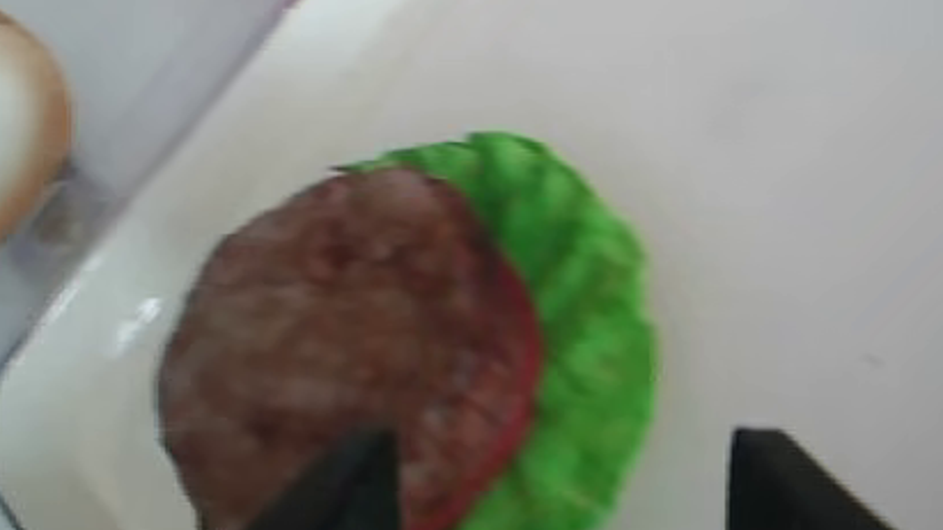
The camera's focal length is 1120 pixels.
The approach depth from the fingertips to the thin patty at (365, 306) is about 12 cm.
Relative to the jaws, the side-to-side position of the thin patty at (365, 306) is 4 cm to the left.
